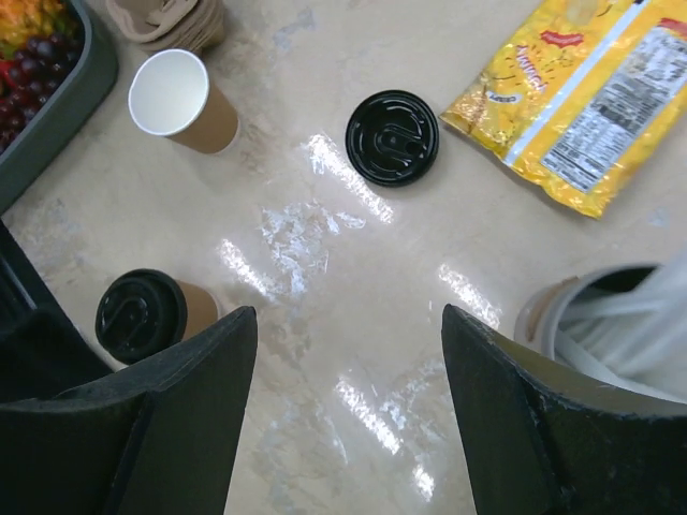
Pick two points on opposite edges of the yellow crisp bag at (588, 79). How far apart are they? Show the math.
Real span ≈ 16.0 cm
Edge pixels: (522, 25), (660, 138)
Span in pixels = √((660 − 522)² + (138 − 25)²) = 178 px
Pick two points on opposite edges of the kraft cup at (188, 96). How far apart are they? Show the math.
Real span ≈ 7.9 cm
Edge pixels: (173, 140), (201, 61)
Span in pixels = √((201 − 173)² + (140 − 61)²) = 84 px
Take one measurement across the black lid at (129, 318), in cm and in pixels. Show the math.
Real span ≈ 8.2 cm
Edge pixels: (96, 334), (182, 294)
Span in pixels = √((182 − 96)² + (334 − 294)²) = 95 px
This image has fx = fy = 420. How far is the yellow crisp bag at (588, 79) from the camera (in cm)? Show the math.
Distance from the camera = focal length × real span ÷ span in pixels = 420 × 16.0 ÷ 178 = 37.8 cm
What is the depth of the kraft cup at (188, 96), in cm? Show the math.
Distance from the camera = focal length × real span ÷ span in pixels = 420 × 7.9 ÷ 84 = 39.5 cm
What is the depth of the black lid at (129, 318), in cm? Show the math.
Distance from the camera = focal length × real span ÷ span in pixels = 420 × 8.2 ÷ 95 = 36.3 cm
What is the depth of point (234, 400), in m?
0.121
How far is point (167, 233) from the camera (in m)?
0.492
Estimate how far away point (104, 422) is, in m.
0.058
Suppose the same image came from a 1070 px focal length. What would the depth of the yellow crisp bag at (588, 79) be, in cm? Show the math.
Distance from the camera = focal length × real span ÷ span in pixels = 1070 × 16.0 ÷ 178 = 96.2 cm
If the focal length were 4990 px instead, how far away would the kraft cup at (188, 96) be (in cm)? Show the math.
Distance from the camera = focal length × real span ÷ span in pixels = 4990 × 7.9 ÷ 84 = 469.3 cm
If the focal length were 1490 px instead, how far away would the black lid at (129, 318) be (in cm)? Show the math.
Distance from the camera = focal length × real span ÷ span in pixels = 1490 × 8.2 ÷ 95 = 128.6 cm
